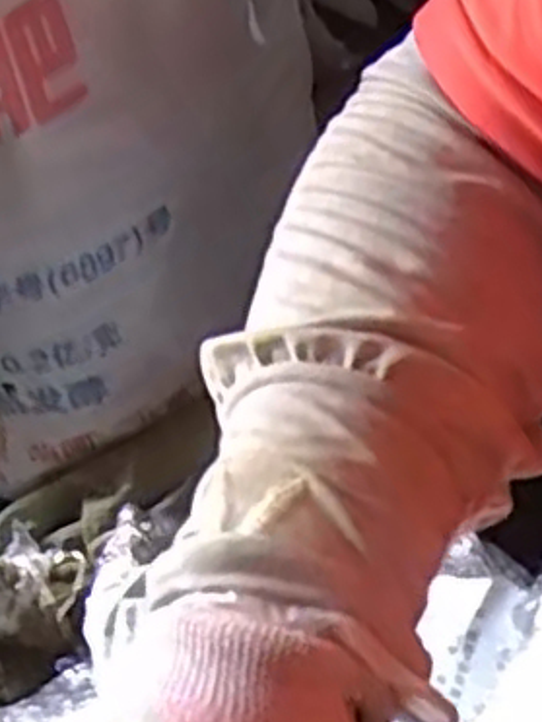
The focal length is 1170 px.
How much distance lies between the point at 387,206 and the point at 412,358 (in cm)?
5.0

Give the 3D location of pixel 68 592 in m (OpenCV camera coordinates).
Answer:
(-0.098, 0.113, 0.564)

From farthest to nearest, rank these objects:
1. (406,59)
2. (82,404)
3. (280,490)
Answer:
(82,404) → (406,59) → (280,490)

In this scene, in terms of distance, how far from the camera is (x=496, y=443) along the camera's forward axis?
1.007ft

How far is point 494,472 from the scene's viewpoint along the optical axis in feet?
1.013

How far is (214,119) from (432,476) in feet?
0.809

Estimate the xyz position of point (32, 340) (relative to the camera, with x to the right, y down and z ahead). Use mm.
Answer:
(-103, -9, 496)

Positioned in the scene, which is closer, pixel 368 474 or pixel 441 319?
pixel 368 474

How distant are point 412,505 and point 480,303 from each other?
0.062 metres

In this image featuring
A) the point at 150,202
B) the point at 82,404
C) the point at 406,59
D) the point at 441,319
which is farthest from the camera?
the point at 82,404

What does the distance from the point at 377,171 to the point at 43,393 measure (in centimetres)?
24.2

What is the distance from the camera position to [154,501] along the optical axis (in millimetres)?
546

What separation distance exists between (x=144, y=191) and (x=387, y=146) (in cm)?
16.7

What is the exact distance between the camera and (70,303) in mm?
490

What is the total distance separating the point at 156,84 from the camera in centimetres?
45.5

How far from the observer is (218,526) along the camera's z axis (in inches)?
10.61

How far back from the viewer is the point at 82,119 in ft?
1.434

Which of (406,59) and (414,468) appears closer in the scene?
(414,468)

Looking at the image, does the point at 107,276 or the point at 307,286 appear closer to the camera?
the point at 307,286

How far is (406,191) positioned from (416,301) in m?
0.036

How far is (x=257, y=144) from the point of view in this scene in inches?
20.68

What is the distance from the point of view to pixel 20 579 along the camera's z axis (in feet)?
1.884

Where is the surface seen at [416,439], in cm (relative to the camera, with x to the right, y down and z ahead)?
(3.5, 1.9, 29.1)
